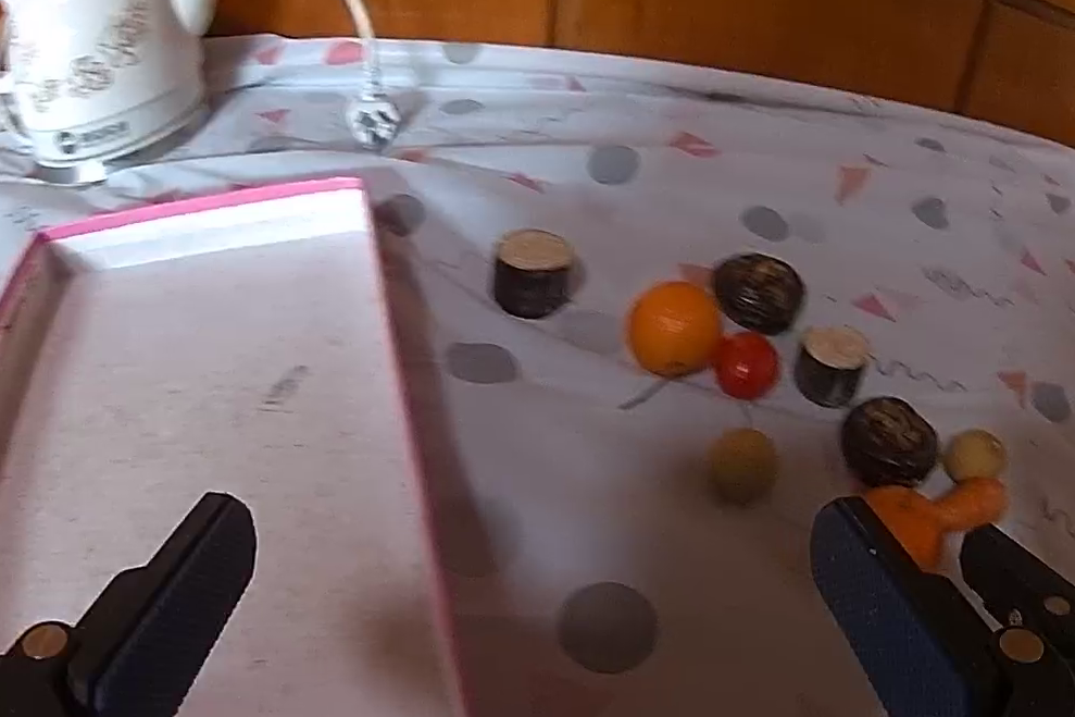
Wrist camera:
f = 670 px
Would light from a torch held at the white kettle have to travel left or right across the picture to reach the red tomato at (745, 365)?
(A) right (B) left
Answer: (A)
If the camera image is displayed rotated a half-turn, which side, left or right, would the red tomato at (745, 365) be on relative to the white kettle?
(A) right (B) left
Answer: (B)
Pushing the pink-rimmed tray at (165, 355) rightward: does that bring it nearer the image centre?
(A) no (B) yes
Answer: (B)
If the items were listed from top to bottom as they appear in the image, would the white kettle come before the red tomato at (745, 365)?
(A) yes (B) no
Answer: (A)
